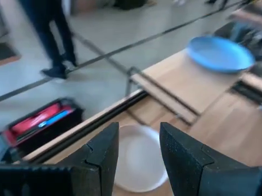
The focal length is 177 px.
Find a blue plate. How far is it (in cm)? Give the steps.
Position in the image: (221, 53)
Edges: (187, 46), (253, 63)
Apparent size = sqrt((253 - 187)**2 + (63 - 46)**2) = 68 px
Real size ~ 21.3 cm
Depth = focal length * real size / apparent size = 177 * 21.3 / 68 = 55.4 cm
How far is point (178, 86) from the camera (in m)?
0.465
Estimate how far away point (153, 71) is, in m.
0.503
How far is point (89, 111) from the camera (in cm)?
169.6
